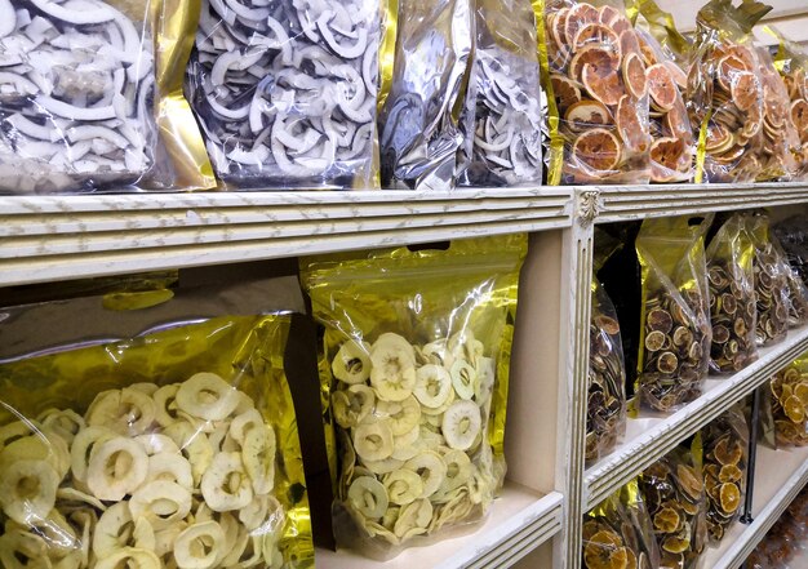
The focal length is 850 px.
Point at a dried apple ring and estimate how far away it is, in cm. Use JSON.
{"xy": [207, 396], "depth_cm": 77.1}
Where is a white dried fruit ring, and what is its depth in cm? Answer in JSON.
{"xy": [226, 483], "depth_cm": 75.4}
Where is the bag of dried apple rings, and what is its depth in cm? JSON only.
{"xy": [417, 385], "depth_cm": 89.4}
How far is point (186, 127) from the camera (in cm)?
67.9
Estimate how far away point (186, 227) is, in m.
0.640
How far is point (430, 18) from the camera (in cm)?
85.5
